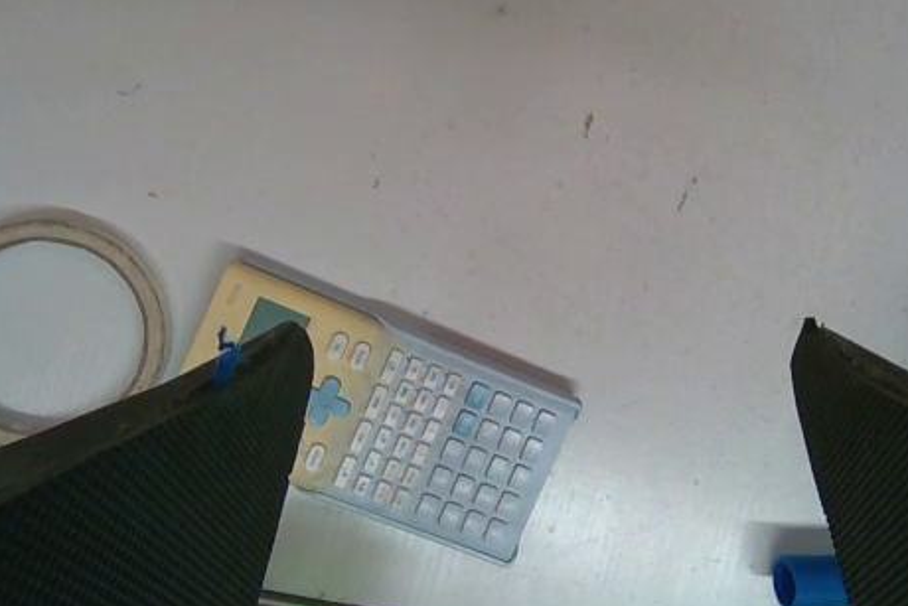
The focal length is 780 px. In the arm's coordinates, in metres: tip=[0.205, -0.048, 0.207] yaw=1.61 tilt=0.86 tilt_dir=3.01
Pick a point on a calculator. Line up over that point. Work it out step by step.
Calculator: at (429, 437)
Where the gripper would land: (468, 274)
Gap right in the picture: about -0.019 m
Gap up in the picture: about -0.069 m
Picture right, in the arm's axes = (cos(yaw), sin(yaw)) = (cos(1.61), sin(1.61)) = (-0.039, 0.999)
Picture up, in the arm's axes = (-sin(yaw), cos(yaw)) = (-0.999, -0.039)
Move = gap right * picture right + gap up * picture up = -0.019 * (-0.039, 0.999) + (-0.069) * (-0.999, -0.039) = (0.070, -0.016) m
Target = tip + move = (0.205, -0.048) + (0.070, -0.016) = (0.275, -0.064) m
Length of the move = sqrt(0.070^2 + (-0.016)^2) = 0.072 m
Already lined up (within 0.02 m)? 0.072 >= 0.02, so no
